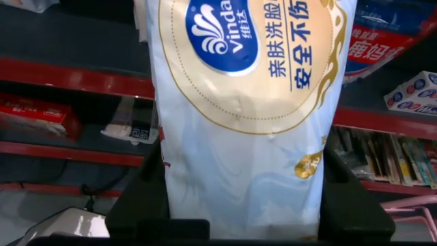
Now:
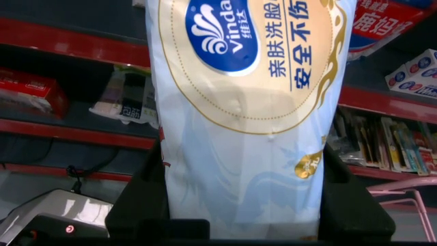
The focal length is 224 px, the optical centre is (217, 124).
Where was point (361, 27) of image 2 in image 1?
[354, 54]
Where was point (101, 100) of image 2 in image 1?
[112, 122]
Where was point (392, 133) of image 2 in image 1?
[401, 146]
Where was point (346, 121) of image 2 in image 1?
[352, 134]
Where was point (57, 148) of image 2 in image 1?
[71, 167]
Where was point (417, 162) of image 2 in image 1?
[429, 175]
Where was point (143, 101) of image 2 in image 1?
[151, 122]
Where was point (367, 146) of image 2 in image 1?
[376, 160]
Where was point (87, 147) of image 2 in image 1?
[99, 165]
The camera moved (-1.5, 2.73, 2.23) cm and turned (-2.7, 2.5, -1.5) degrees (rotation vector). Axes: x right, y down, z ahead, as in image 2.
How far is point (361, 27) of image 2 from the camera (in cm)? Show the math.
In image 1: (354, 54)
Lens distortion: small
With the camera's turn undone = (354, 54) rotated by (2.7, -2.5, 1.5) degrees = (345, 48)
Disparity in y = 48 - 27 = 21 px
Pixels from centre = 48 - 124 = -76 px
Depth = (focal length · move down - pixels from centre · move ahead) / disparity = (224 · 2.73 - (-76) · 2.23) / 21 = (611.52 - (-169.48)) / 21 = 781 / 21 = 37.2 cm
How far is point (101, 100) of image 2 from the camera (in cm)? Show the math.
In image 1: (112, 122)
Lens distortion: small
With the camera's turn undone = (112, 122) rotated by (2.7, -2.5, 1.5) degrees = (100, 108)
Disparity in y = 108 - 100 = 8 px, too small to triangulate
Estimated depth ≈ 72.1 cm
